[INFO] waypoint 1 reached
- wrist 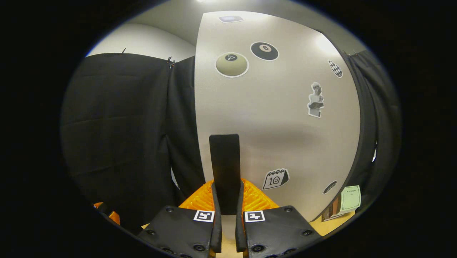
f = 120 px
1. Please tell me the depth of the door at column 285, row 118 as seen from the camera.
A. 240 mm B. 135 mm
B
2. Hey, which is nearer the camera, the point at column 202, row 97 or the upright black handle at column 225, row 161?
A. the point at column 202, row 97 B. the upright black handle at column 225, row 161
B
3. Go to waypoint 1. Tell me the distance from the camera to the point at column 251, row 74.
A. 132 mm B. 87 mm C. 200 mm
A
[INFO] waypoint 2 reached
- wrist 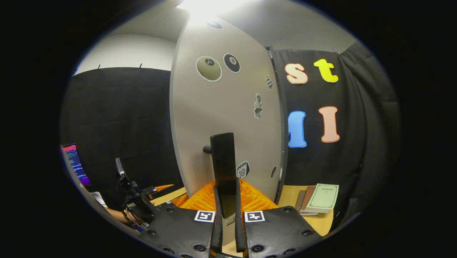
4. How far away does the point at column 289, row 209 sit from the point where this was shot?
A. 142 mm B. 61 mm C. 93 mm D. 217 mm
B
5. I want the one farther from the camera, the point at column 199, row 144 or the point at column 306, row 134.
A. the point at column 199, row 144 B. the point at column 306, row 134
B
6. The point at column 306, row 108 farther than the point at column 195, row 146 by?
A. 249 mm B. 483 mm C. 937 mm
B
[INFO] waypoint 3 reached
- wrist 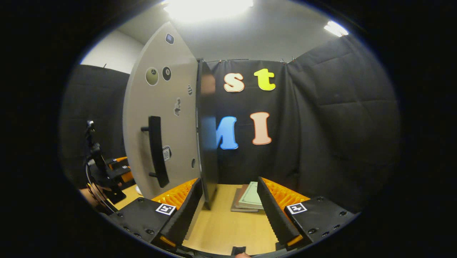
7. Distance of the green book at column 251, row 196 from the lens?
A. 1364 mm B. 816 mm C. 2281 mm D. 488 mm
D
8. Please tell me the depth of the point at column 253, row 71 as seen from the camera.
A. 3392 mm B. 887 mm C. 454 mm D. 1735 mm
B
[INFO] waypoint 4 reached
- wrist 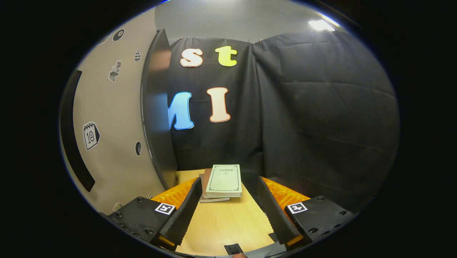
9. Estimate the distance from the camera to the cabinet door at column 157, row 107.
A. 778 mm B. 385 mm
B
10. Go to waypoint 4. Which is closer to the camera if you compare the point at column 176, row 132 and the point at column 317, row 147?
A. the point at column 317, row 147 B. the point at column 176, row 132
A
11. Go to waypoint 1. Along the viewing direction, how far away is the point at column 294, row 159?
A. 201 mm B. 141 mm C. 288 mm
B
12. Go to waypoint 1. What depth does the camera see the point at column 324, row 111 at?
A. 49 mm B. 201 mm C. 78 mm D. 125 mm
D
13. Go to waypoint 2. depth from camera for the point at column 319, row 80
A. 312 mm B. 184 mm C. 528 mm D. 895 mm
C
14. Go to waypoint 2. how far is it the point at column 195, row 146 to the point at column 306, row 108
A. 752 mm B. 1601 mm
A
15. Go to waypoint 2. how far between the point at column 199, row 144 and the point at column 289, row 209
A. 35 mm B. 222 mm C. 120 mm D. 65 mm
C
